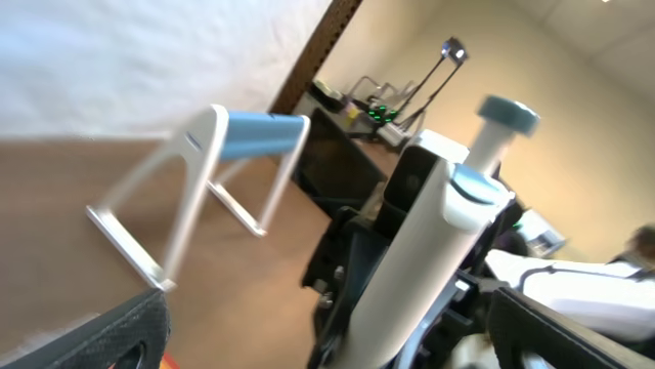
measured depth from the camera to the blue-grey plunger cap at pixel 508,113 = 110 mm.
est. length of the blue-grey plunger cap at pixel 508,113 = 19 mm.
